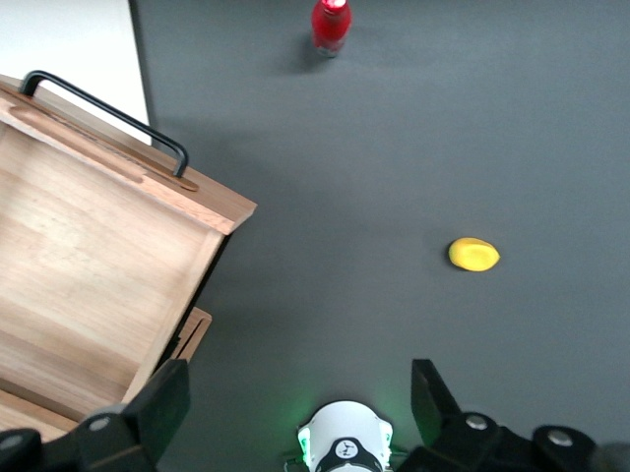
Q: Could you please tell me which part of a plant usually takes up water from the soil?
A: The roots
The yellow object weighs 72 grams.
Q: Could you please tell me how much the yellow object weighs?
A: The yellow object weighs 72 grams.
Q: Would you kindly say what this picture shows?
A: It shows a robot's view of a grey surface with an open wooden drawer, a small yellow object and a red object.
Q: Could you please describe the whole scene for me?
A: An open, empty wooden drawer with a black handle is on the left, above a plain grey surface. A small yellow object lies on the right and a red object stands near the top. Black gripper parts and a white device with a green glow are at the bottom edge.
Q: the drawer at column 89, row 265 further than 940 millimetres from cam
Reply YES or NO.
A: NO.
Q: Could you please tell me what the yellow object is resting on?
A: The grey surface
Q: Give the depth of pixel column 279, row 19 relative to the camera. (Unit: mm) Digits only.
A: 584
